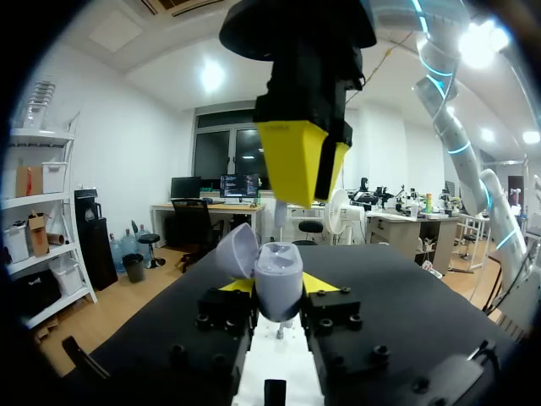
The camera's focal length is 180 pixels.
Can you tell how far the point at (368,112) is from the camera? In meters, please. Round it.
2.4 meters.
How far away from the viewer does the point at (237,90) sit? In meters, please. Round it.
2.3 meters.
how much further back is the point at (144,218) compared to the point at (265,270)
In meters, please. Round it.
1.9 meters.
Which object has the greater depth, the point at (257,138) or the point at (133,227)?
The point at (257,138).
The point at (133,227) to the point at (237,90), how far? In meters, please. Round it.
2.4 meters.
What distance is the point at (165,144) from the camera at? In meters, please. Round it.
2.4 meters.
